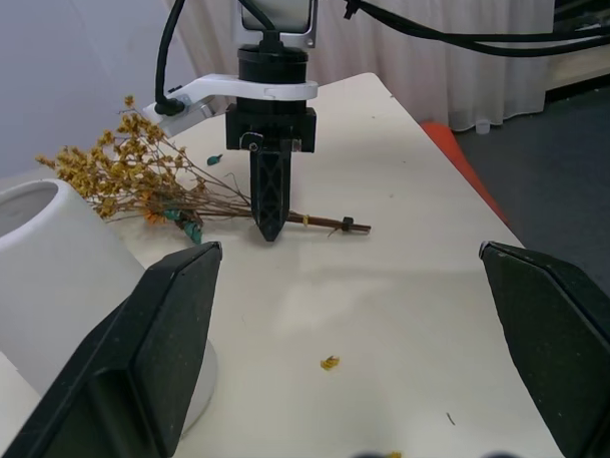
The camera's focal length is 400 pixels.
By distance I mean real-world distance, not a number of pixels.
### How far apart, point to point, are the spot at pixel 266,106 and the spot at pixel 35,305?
That's roughly 18.2 centimeters.

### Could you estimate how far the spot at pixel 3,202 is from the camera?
It's 17.1 centimeters away.

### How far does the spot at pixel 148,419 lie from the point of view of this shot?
Its depth is about 6.5 centimeters.

